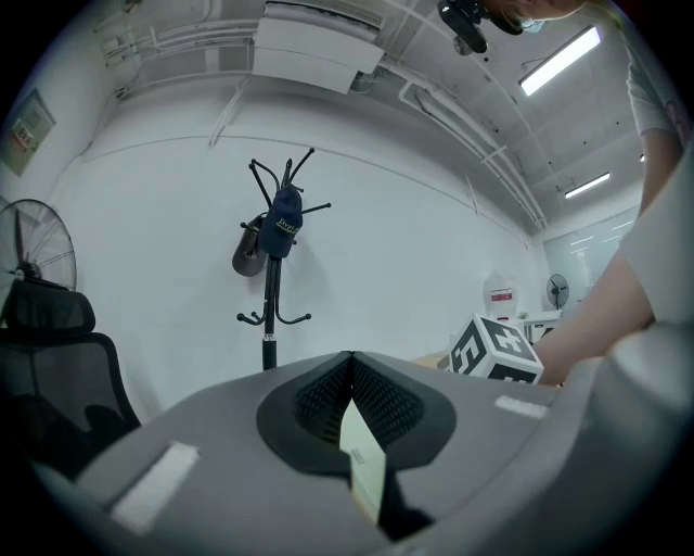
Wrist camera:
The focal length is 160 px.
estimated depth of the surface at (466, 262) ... 1.25 m
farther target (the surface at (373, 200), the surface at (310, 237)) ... the surface at (373, 200)
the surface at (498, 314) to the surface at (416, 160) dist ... 1.64 m
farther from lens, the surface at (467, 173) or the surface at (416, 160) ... the surface at (467, 173)
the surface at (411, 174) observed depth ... 1.24 m
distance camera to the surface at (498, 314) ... 1.14 m
